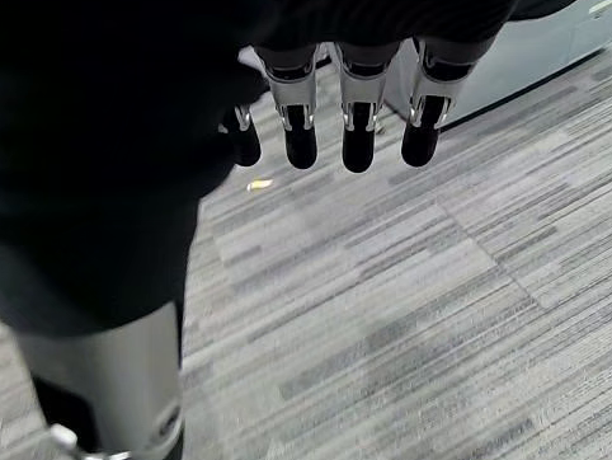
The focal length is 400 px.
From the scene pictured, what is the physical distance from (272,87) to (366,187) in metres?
0.774

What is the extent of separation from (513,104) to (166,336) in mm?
1068

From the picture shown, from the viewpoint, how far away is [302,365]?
66.7 cm

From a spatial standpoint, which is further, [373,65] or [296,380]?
[296,380]

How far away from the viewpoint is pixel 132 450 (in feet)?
0.219

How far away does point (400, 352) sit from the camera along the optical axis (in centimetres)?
63.8

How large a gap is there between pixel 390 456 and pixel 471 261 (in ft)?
1.185

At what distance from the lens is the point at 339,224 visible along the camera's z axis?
84.5 cm

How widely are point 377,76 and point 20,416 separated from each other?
90.5 cm

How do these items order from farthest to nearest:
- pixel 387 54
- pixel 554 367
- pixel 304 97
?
pixel 554 367 → pixel 304 97 → pixel 387 54

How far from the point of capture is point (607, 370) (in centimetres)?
54.6

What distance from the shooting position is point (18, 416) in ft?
2.456

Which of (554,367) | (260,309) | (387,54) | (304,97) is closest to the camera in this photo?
(387,54)

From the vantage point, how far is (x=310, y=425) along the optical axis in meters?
0.603

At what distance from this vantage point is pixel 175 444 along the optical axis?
92mm

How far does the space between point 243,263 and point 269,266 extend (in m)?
0.063

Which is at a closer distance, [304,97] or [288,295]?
[304,97]

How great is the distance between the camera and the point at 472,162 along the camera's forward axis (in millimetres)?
860

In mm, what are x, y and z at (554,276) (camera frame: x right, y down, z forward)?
(422, 79, 656)

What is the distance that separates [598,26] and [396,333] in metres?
0.837

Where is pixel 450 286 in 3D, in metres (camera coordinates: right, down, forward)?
(0.256, 0.101, 0.691)

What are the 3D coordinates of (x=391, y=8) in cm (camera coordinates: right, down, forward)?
(1.5, -4.0, 7.3)

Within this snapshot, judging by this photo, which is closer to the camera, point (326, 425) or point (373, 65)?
point (373, 65)
